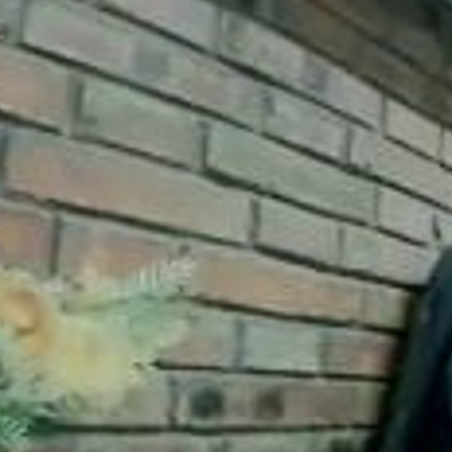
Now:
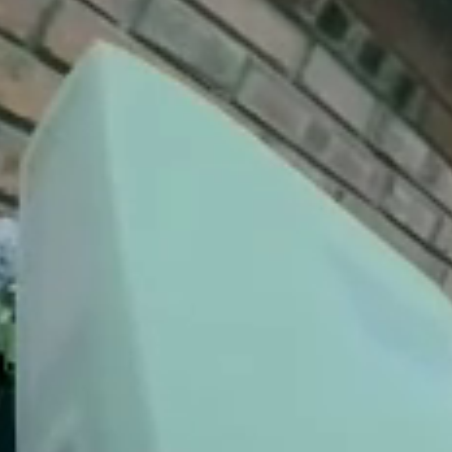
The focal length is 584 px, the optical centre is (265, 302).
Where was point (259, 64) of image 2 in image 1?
out of view
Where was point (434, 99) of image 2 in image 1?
out of view
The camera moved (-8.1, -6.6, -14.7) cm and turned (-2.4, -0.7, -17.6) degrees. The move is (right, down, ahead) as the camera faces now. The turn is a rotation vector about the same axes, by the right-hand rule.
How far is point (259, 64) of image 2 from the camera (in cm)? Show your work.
Same point in image 1: out of view, so can't triangulate
Depth by eye ≈ 55.9 cm
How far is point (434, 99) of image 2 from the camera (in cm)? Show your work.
Same point in image 1: out of view, so can't triangulate
Depth by eye ≈ 71.2 cm
